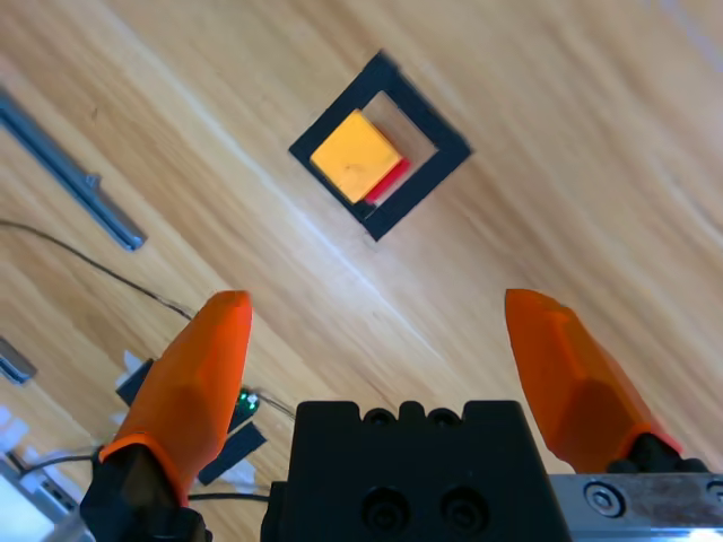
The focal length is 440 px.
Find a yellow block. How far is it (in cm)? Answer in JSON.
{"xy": [354, 158], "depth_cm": 26.8}
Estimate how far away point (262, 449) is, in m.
0.417
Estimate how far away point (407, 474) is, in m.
0.070
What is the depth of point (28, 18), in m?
0.353
